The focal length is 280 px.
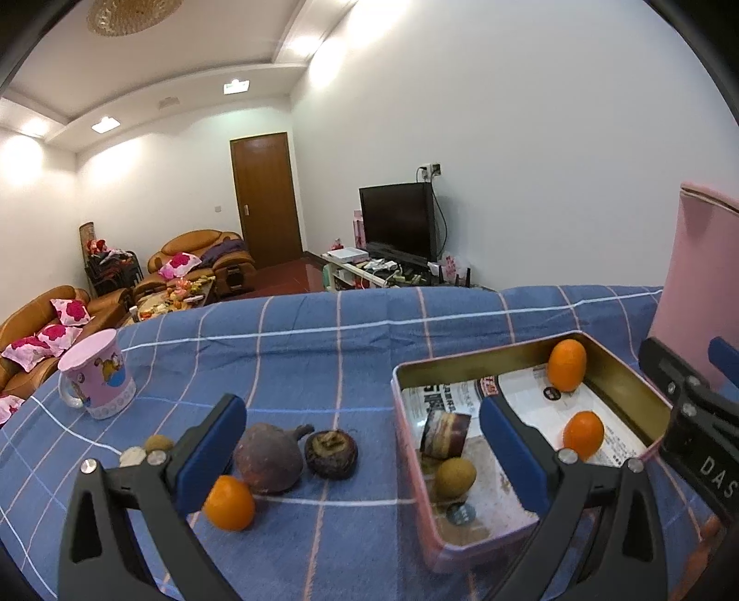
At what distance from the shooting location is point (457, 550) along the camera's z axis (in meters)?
0.084

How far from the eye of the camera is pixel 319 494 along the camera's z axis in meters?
0.163

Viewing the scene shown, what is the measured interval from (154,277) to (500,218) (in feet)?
11.613

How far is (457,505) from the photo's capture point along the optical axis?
0.142 metres

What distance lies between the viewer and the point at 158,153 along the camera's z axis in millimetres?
2823

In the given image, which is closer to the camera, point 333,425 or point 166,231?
point 333,425

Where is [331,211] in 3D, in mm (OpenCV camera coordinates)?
(-343, -1199, 3085)

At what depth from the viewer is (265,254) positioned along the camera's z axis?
414.9 cm

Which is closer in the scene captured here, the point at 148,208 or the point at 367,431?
the point at 367,431

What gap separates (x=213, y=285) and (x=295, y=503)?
2362mm

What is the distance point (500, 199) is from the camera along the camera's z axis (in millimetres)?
1131

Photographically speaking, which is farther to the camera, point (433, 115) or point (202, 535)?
point (433, 115)

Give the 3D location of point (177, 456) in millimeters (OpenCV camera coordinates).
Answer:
(-53, 41, 62)

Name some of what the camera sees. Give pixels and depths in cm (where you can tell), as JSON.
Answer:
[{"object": "pink mug", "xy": [98, 377]}, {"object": "small orange", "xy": [229, 502], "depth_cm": 12.8}, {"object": "dark purple fruit", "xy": [268, 457], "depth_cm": 15.4}, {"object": "blue checked cloth", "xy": [323, 351], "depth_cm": 28.4}, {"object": "dark round halved fruit", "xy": [331, 453], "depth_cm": 17.5}, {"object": "tin tray", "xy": [619, 370]}]

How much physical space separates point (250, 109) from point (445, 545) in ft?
15.916

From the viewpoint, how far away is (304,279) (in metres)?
3.468

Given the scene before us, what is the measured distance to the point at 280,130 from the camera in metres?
3.578

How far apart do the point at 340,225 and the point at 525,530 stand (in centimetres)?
308.3
